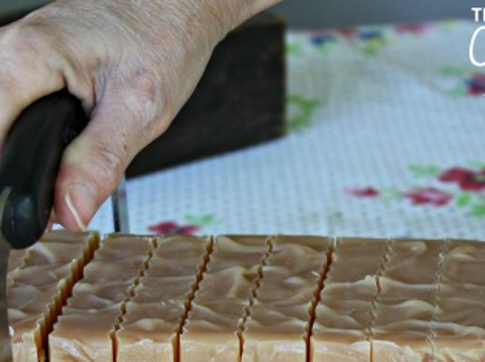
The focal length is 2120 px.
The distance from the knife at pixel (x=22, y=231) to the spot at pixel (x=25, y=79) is 0.076 meters.
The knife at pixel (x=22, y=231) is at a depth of 0.760 meters.
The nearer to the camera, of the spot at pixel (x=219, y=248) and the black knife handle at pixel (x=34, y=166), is the black knife handle at pixel (x=34, y=166).
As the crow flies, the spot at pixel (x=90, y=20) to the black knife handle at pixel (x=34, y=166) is 0.099 meters.
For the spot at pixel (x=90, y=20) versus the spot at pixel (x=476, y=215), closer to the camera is the spot at pixel (x=90, y=20).
